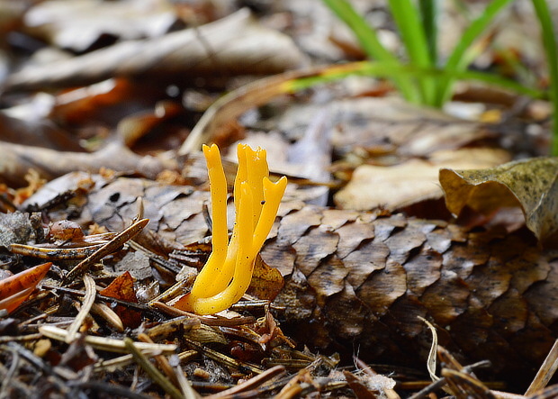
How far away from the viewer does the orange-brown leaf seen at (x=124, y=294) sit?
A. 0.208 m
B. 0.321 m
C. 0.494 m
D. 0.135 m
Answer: D
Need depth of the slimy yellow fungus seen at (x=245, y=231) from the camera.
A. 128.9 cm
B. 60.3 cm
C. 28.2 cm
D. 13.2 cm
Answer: D
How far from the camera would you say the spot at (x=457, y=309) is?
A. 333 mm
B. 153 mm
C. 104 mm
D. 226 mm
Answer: B
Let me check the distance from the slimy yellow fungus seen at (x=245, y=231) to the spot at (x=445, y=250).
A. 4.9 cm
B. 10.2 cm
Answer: A
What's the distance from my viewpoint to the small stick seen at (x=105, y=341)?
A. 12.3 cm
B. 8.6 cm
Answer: A
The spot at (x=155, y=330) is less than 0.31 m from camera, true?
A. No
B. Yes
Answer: B
